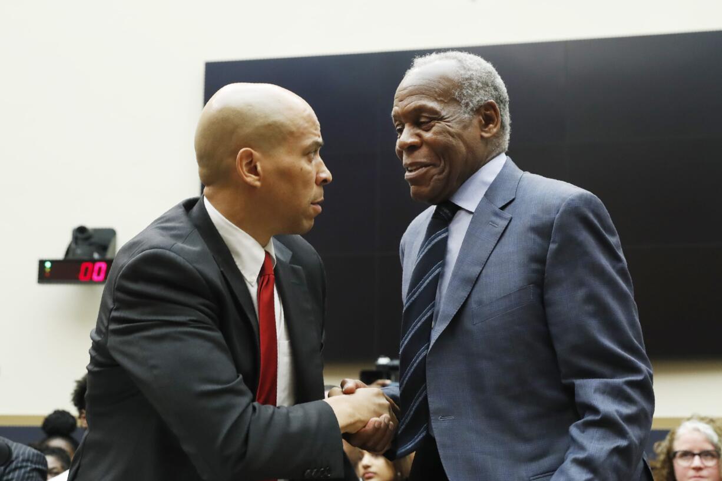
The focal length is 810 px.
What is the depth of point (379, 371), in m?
5.496
